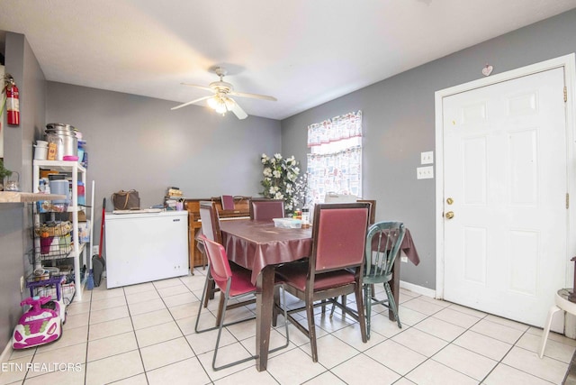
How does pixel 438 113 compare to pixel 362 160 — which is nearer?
pixel 438 113

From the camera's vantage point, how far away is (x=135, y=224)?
3.42 meters

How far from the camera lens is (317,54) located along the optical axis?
9.30ft

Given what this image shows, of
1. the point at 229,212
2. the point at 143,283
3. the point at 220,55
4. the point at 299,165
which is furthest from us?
the point at 299,165

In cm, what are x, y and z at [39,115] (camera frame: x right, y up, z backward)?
(-278, 85, -305)

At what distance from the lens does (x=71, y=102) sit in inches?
142

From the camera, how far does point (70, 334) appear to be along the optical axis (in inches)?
87.4

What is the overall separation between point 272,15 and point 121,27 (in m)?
1.31

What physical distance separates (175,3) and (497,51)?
9.28ft

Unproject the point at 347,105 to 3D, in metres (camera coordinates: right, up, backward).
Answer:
(0.88, 1.27, -4.03)

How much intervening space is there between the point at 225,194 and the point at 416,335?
11.8 feet

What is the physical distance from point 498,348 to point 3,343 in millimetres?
3533

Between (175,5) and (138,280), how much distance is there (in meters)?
3.05

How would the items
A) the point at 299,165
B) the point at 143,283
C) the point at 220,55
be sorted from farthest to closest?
the point at 299,165 > the point at 143,283 > the point at 220,55

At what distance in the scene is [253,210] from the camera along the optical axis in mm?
3264

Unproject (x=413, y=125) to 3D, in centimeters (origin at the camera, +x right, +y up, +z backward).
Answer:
(147, 78, -320)

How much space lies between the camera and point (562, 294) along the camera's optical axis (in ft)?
6.43

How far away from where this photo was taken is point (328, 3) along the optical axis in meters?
2.06

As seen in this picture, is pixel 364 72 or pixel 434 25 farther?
pixel 364 72

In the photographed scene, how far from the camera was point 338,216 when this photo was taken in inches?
73.3

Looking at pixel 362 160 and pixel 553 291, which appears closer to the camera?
pixel 553 291

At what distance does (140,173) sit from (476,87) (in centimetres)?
432

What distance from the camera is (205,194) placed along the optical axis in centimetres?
464
